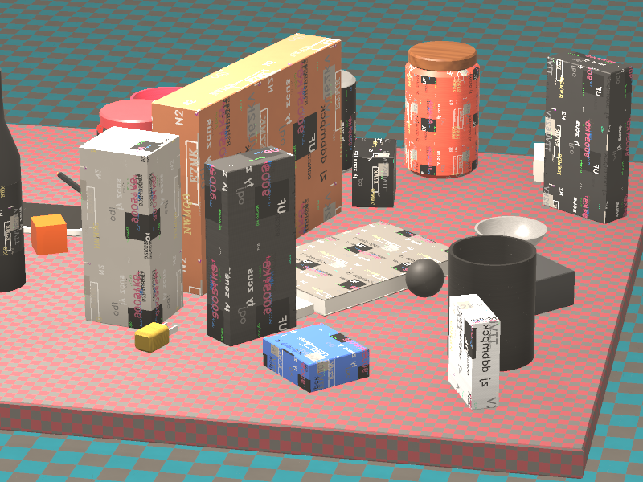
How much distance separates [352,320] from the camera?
105.49 inches

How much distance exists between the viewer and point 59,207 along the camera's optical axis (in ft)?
9.76

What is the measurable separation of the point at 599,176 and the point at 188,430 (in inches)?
26.62

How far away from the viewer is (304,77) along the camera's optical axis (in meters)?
2.85

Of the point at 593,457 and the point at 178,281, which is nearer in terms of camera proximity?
the point at 178,281

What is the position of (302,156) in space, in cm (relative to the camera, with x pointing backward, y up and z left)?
(-287.9, 9.1, 2.0)

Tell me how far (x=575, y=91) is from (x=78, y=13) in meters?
3.77

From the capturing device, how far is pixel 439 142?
10.055 feet

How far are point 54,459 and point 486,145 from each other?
171.7 cm

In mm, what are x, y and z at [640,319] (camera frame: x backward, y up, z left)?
(-4684, -137, -559)

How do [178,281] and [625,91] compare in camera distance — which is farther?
[625,91]

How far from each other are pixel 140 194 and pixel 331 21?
12.853 feet

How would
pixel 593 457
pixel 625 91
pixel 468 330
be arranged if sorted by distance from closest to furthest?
pixel 468 330 → pixel 625 91 → pixel 593 457

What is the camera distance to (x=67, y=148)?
3196 mm

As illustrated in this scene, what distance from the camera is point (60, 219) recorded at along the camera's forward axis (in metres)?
2.87

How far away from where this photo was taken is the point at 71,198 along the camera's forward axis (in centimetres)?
302.6

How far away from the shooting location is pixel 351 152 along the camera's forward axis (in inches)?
122.17
